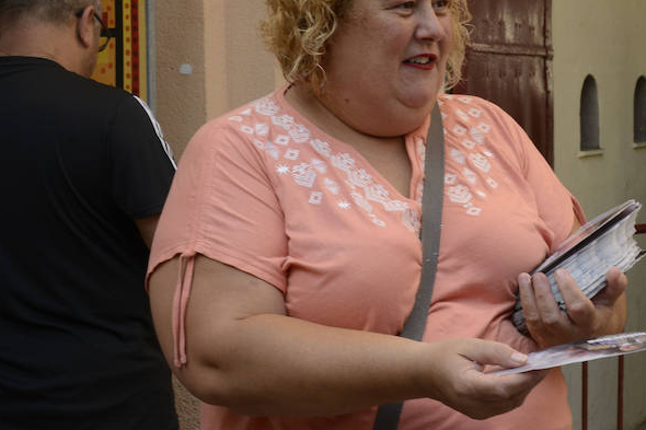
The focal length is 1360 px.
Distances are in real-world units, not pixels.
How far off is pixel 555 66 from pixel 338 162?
14.4 ft

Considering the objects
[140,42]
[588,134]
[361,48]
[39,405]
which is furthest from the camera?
[588,134]

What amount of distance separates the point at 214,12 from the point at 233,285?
88.2 inches

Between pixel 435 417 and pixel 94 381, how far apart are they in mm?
1371

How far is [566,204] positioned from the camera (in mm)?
2577

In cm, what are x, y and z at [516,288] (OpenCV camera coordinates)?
(33, 13, 234)

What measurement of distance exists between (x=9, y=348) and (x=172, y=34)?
1293 mm

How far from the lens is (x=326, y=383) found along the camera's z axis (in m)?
2.12

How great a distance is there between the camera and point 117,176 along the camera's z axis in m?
3.33

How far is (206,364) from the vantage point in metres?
2.22

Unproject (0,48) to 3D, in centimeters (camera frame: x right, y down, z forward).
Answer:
(-83, -43, 358)

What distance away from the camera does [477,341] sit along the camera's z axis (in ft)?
6.73

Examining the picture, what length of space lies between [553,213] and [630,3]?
17.8 feet

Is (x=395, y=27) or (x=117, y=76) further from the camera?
(x=117, y=76)

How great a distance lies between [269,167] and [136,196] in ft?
3.54

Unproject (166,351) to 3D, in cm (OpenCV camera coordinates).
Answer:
(-26, 23, 231)

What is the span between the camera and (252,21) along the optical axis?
434cm

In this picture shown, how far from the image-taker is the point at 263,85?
14.4 ft

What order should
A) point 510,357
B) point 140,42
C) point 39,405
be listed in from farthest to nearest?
1. point 140,42
2. point 39,405
3. point 510,357

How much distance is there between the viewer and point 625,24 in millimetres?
7585

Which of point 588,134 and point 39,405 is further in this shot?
point 588,134

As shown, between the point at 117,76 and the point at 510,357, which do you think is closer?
the point at 510,357

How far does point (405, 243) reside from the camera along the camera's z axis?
2.25 meters
